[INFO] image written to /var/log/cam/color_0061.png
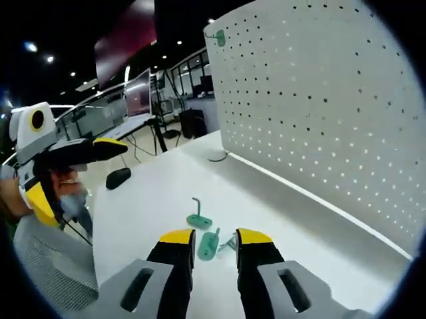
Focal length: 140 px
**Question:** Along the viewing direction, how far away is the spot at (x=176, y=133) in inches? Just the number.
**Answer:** 123.5

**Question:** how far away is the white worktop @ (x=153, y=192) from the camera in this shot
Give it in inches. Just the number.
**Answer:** 12.0

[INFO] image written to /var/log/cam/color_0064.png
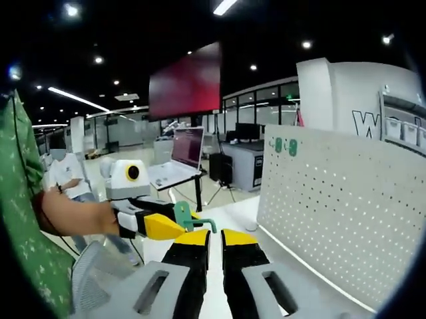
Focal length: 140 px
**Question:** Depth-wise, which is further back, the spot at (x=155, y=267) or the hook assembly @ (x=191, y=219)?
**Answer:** hook assembly @ (x=191, y=219)

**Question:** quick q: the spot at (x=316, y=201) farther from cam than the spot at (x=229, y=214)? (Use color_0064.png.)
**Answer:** no

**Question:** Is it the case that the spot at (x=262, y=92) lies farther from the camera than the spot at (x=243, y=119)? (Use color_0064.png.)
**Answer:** no

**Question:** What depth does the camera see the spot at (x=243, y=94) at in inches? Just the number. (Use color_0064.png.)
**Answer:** 181.3

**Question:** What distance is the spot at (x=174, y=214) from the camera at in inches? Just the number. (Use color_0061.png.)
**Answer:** 9.7

